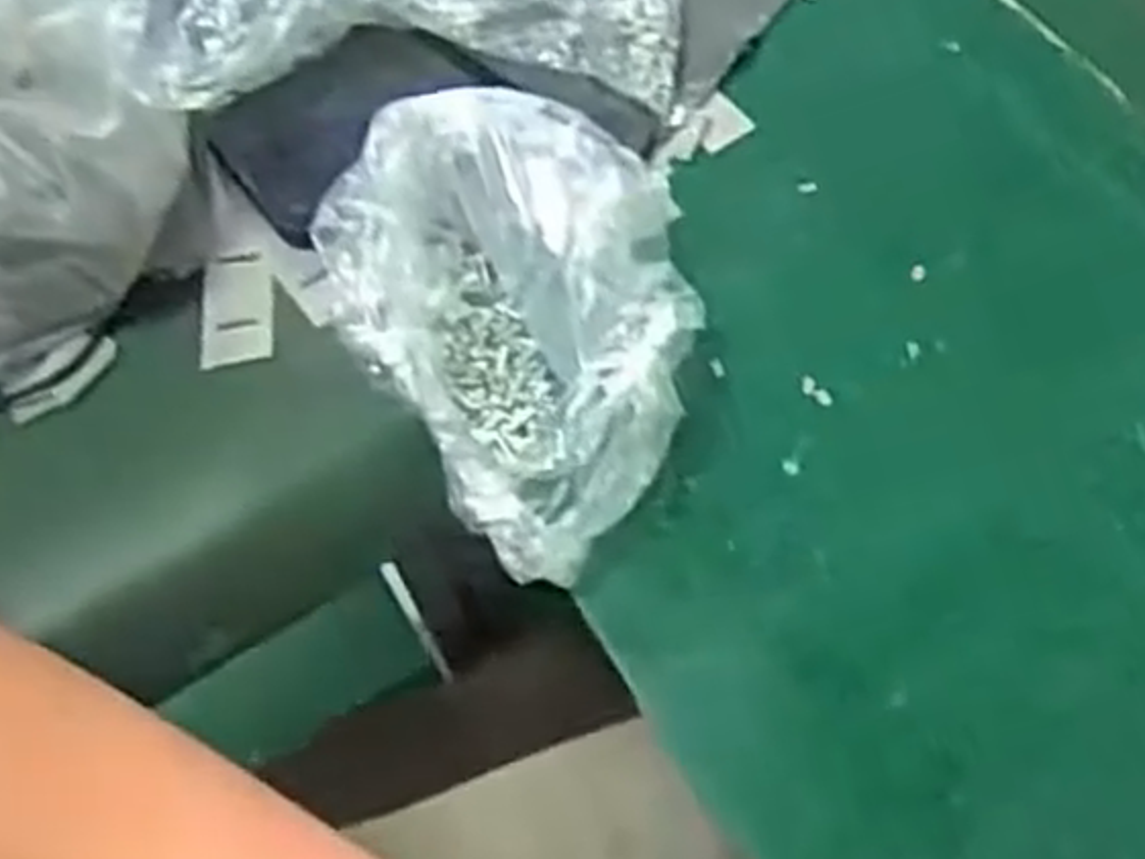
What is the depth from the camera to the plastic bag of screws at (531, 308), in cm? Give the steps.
Opposite edges: (519, 91), (519, 582)
Real size across the view: about 16.4 cm
Size in the image = 582 - 91 = 491 px
Focal length: about 1470 px
Distance = focal length * real size / size in the image = 1470 * 16.4 / 491 = 49.1 cm
